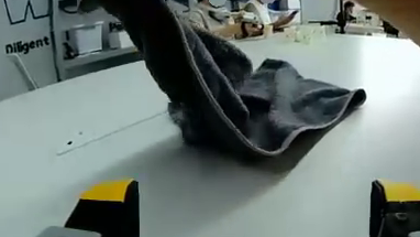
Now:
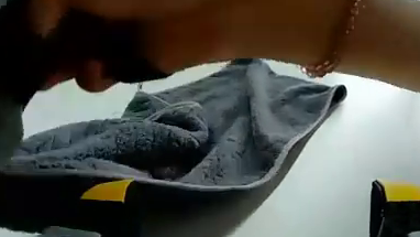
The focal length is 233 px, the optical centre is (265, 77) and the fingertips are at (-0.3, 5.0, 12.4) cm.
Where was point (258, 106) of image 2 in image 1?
[280, 104]
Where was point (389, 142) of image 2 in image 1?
[407, 145]
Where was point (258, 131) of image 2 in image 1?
[274, 121]
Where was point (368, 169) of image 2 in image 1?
[385, 170]
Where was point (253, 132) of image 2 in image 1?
[269, 122]
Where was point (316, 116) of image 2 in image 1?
[332, 116]
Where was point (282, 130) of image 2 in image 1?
[295, 122]
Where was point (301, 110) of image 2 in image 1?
[320, 112]
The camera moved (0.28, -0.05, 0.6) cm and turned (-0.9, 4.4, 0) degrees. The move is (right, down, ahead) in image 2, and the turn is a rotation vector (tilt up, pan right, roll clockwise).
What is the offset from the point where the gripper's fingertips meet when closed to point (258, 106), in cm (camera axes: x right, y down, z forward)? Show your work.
Match in image 1: (280, 104)
Lens distortion: small
With the camera's turn undone = (280, 104) rotated by (0.9, -4.4, 0) degrees = (262, 100)
Disparity in y = 100 - 106 = -6 px, too small to triangulate
Depth by eye ≈ 37.5 cm
Right of the camera = (x - centre x) × depth / focal length = (258 - 265) × 37.5 / 233 = -1.1 cm
Down from the camera = (y - centre y) × depth / focal length = (106 - 77) × 37.5 / 233 = 4.7 cm
From the fingertips = (right, down, depth) - fingertips = (-1.1, 4.7, 37.5) - (-0.3, 5.0, 12.4) = (-0.8, -0.3, 25.1) cm
Between the fingers? no
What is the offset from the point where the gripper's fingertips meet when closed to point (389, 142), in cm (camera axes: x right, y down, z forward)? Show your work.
Match in image 1: (407, 145)
Lens distortion: too large to triangulate
Depth by eye ≈ 28.1 cm
Right of the camera ≈ 17.2 cm
Down from the camera ≈ 9.1 cm
From the fingertips = (right, down, depth) - fingertips = (17.2, 9.1, 28.1) - (-0.3, 5.0, 12.4) = (17.5, 4.1, 15.7) cm
Between the fingers? no
